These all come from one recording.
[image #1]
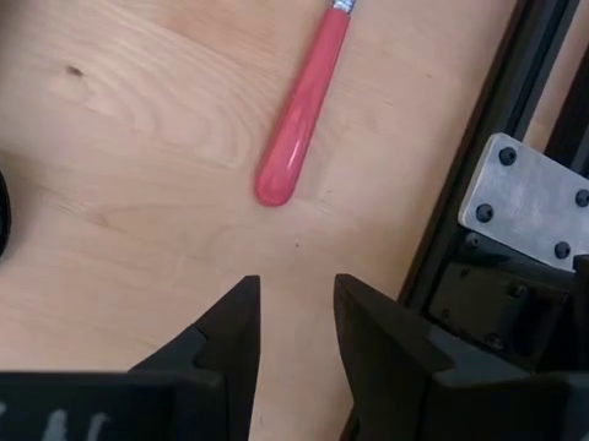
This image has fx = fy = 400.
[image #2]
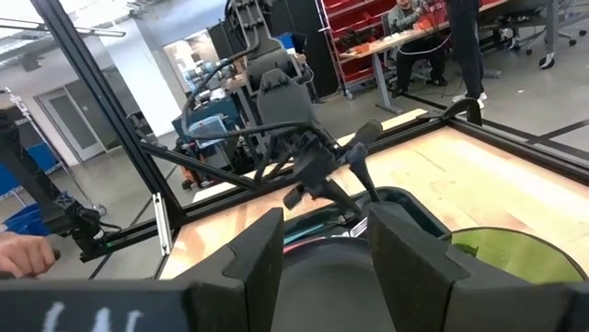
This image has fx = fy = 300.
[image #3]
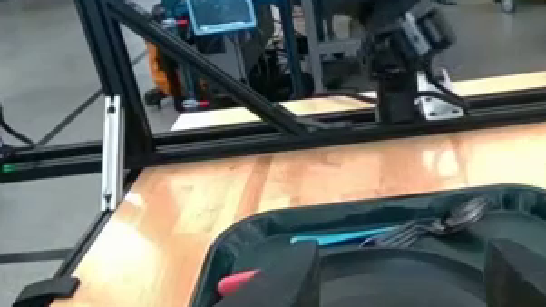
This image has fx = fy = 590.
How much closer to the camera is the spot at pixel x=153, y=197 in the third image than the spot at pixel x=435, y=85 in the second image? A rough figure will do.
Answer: 215 cm
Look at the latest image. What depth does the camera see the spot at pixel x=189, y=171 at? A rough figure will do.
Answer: 72 cm
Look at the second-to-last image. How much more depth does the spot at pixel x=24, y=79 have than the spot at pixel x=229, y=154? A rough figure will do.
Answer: 127 cm
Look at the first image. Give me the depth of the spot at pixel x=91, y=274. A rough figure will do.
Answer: 17 cm
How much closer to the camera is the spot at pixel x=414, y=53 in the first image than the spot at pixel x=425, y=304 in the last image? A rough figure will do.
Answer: 24 cm
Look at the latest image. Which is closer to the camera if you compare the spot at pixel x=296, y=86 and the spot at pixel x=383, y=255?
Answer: the spot at pixel x=383, y=255
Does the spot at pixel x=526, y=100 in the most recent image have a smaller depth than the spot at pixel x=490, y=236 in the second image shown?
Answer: nope
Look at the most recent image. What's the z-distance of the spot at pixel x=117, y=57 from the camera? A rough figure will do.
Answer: 69 cm
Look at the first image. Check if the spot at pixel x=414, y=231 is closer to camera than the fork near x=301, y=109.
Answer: nope
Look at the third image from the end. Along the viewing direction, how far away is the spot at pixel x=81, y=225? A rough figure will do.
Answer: 17 cm
